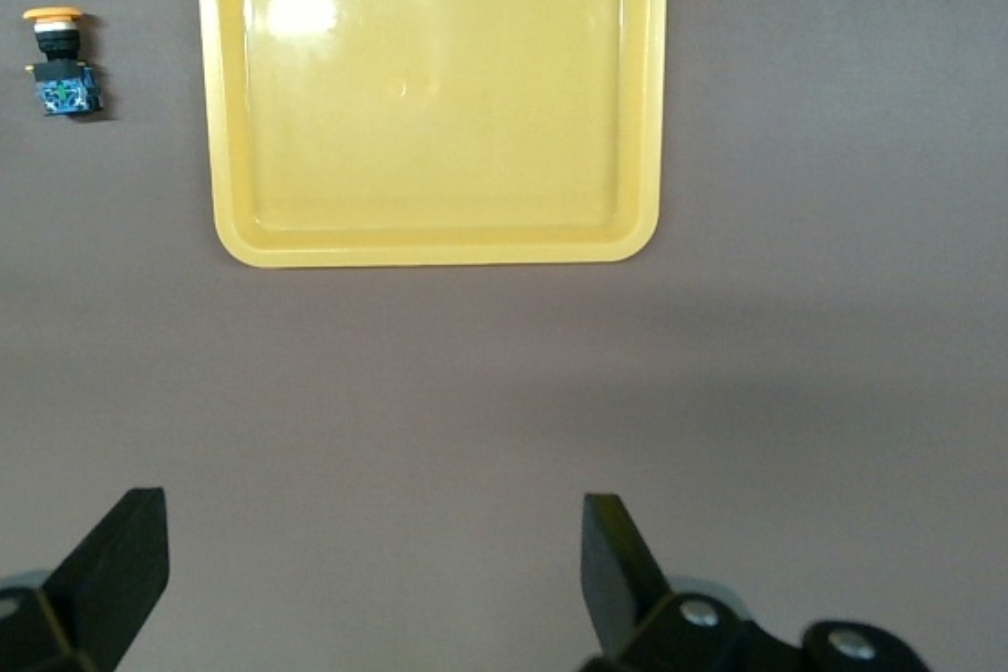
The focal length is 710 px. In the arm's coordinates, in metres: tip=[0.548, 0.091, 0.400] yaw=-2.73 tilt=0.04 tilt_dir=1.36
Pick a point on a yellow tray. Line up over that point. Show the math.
Yellow tray: pixel (433, 64)
Where the gripper would land: (419, 256)
Offset right in the image ≈ 0.012 m
Offset up in the image ≈ 0.145 m
Image right, in the arm's axes = (cos(yaw), sin(yaw)) = (cos(-2.73), sin(-2.73)) = (-0.916, -0.400)
Image up, in the arm's axes = (-sin(yaw), cos(yaw)) = (0.400, -0.916)
Move = offset right × image right + offset up × image up = 0.012 × (-0.916, -0.400) + 0.145 × (0.400, -0.916) = (0.047, -0.138) m
New position = tip + move = (0.548, 0.091) + (0.047, -0.138) = (0.595, -0.047) m
Length of the move = √(0.047² + (-0.138)²) = 0.146 m
Lined up before moving (within 0.02 m)? 0.146 ≥ 0.02, so no
